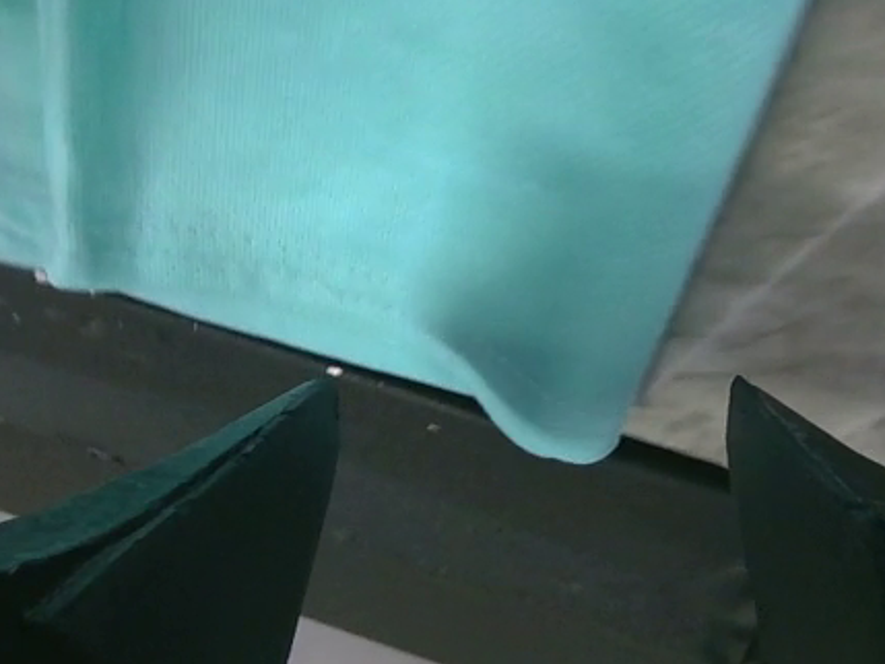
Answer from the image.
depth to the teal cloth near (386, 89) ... 14.7 cm
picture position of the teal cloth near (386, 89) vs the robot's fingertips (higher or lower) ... higher
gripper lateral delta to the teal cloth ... 2.6 cm to the left
